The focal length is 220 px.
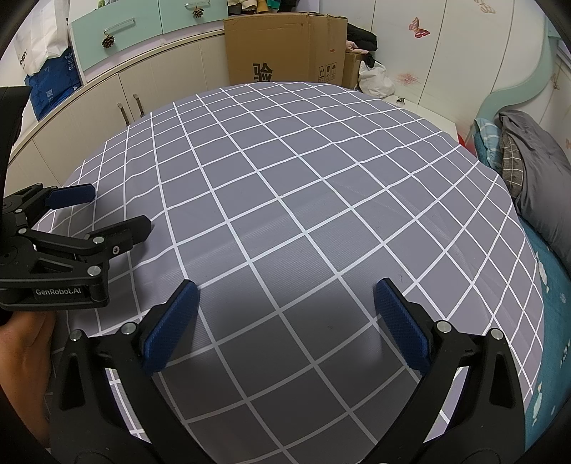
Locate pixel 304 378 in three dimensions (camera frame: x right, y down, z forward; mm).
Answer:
(9, 75, 85)

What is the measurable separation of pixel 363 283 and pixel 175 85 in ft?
3.108

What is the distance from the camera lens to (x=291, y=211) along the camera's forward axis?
5.69 inches

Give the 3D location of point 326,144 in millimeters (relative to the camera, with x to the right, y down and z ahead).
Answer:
(37, -69, 191)

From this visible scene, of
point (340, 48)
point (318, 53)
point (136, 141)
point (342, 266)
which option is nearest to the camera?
point (342, 266)

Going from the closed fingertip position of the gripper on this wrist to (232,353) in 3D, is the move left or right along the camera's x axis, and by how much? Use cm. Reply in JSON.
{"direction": "left", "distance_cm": 2.8}

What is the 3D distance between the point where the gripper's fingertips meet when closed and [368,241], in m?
0.055

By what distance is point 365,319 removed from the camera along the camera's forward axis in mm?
102

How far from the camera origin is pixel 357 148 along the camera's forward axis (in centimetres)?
18.9

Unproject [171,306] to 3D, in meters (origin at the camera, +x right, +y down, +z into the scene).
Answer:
(-0.050, 0.037, 0.081)

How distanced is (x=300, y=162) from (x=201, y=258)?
0.106m

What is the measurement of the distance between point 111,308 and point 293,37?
0.848 metres

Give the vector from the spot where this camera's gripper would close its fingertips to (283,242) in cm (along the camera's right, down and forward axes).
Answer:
(-0.3, -2.4, 0.1)

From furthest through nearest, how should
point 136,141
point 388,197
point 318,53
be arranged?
1. point 318,53
2. point 136,141
3. point 388,197

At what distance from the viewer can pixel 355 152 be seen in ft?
0.606

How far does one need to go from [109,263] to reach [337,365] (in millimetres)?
158

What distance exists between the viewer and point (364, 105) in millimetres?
249

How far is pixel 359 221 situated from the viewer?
0.139 meters

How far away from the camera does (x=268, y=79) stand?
763mm

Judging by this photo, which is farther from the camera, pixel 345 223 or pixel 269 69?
pixel 269 69

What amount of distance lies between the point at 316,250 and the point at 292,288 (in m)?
0.028

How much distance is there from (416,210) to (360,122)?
12.7 centimetres

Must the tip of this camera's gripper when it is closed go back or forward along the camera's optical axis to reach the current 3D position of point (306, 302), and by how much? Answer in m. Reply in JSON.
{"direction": "back", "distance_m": 0.020}

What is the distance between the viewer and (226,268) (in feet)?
0.393

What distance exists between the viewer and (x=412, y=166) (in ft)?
0.578

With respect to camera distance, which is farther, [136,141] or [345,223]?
[136,141]

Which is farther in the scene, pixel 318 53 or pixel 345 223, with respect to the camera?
pixel 318 53
